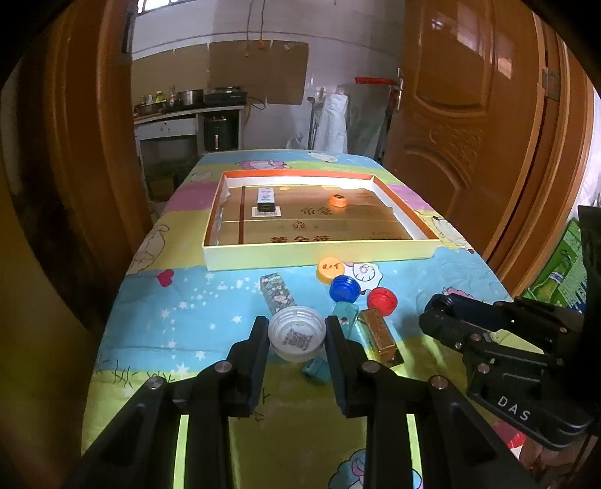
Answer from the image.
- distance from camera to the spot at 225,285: 224 mm
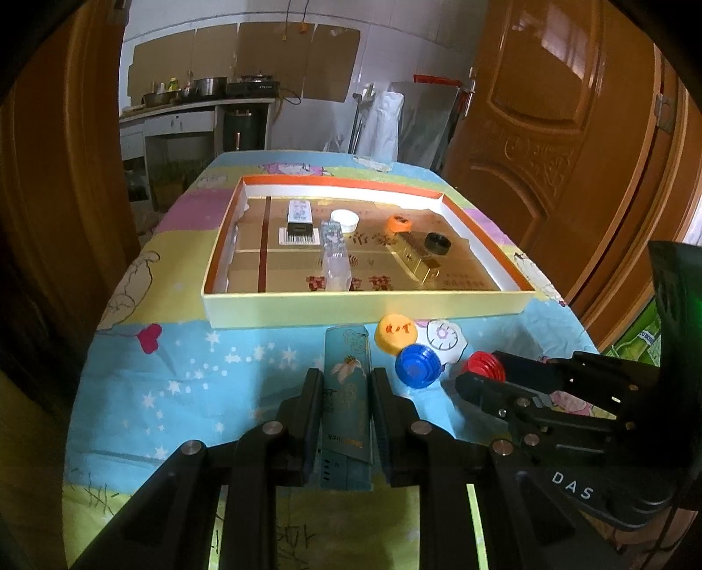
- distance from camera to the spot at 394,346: 180 mm
